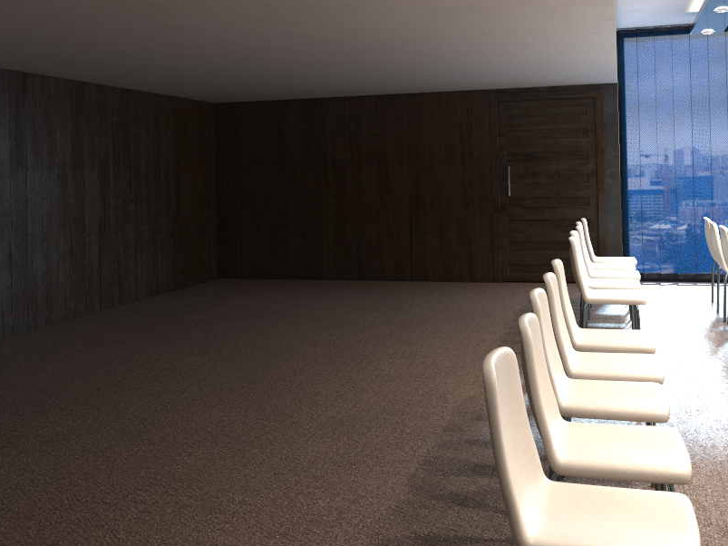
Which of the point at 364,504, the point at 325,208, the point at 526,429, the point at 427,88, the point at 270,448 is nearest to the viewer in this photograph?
the point at 526,429

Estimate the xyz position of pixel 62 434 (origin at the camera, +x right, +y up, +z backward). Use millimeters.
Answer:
(-1678, -883, -4669)

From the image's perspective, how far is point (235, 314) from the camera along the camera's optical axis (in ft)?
27.5

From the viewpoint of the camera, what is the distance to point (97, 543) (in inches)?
130

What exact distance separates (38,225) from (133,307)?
1.58m

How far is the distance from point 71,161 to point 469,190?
187 inches

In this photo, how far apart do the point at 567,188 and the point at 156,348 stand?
213 inches

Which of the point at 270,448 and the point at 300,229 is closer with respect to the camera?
the point at 270,448

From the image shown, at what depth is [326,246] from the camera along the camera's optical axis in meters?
10.8

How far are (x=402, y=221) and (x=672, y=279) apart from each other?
3.45 m

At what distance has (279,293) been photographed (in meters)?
9.76

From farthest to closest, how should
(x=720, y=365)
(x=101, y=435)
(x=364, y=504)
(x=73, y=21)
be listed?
(x=720, y=365), (x=73, y=21), (x=101, y=435), (x=364, y=504)

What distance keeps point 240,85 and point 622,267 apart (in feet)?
15.2

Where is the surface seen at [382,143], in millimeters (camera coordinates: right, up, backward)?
(237, 1701, -10367)

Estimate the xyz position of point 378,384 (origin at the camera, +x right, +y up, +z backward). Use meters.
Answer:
(0.10, -0.73, -5.51)

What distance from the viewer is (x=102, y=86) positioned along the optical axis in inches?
341

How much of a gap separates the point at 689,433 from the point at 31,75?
655cm

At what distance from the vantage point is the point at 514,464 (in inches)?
93.2

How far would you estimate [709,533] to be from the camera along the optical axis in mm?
3186

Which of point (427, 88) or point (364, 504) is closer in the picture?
point (364, 504)

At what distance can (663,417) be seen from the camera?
3.14m

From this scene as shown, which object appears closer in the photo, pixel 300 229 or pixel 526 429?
pixel 526 429

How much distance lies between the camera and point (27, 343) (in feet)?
23.7
